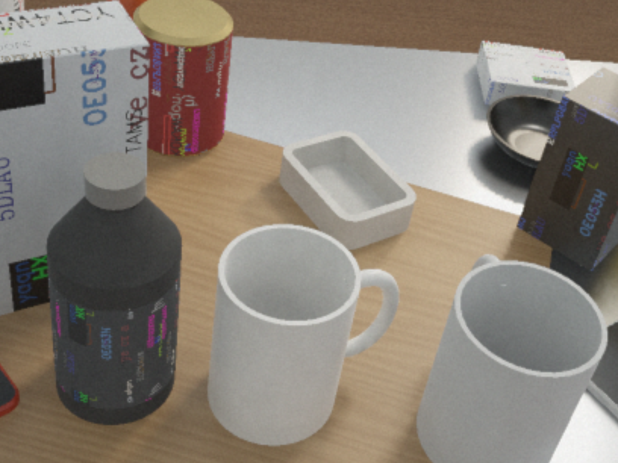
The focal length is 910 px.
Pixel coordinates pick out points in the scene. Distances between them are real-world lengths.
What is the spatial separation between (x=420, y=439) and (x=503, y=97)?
382mm

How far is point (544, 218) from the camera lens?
2.295 feet

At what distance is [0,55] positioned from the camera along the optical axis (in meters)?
0.483

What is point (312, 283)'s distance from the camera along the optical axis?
21.86 inches

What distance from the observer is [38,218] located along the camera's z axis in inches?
21.87

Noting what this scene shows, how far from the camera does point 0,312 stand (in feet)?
1.938

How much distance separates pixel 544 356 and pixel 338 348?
139 millimetres

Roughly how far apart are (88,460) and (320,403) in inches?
5.19

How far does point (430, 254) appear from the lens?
26.98 inches

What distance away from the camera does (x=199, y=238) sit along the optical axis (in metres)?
0.668

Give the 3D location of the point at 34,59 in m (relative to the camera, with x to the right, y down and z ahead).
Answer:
(-0.143, -0.090, 0.484)

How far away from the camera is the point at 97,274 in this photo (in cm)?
46.7

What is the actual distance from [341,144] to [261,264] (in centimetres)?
22.3

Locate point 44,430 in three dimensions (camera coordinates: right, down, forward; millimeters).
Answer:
(-149, 112, 535)

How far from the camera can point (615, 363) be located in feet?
2.025

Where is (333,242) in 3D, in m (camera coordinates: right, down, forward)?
(0.015, 0.006, 0.526)
